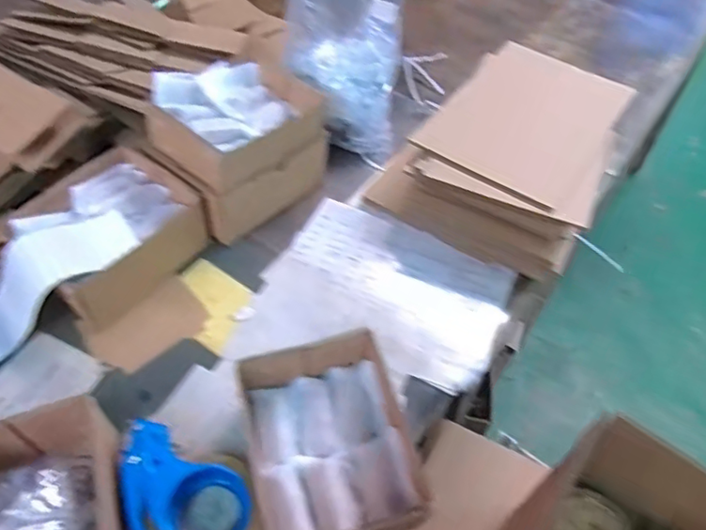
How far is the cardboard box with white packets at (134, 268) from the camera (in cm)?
72.5
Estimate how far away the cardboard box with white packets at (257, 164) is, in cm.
78.8
